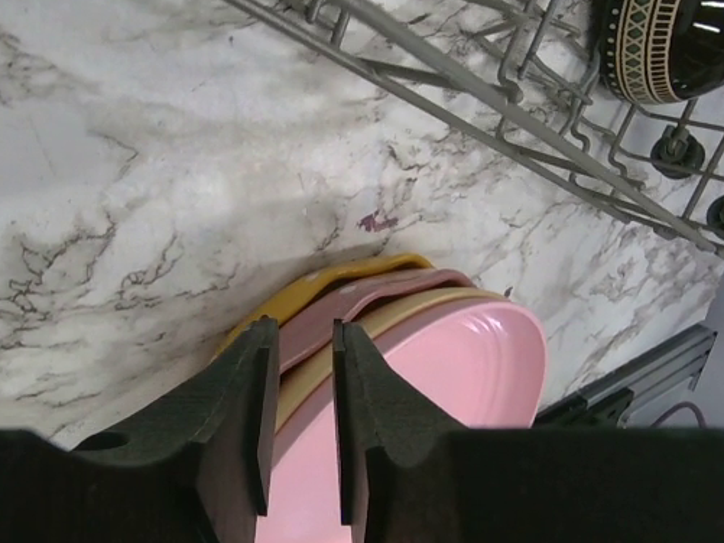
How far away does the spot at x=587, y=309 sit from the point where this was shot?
19.1 inches
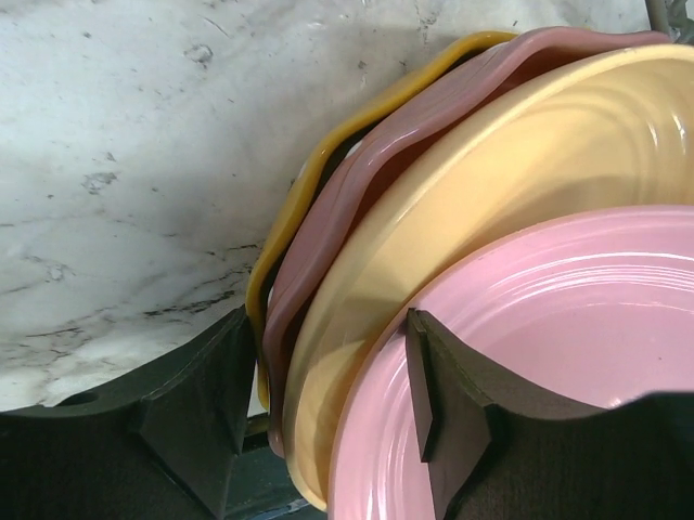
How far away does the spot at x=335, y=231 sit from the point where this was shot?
4.1 inches
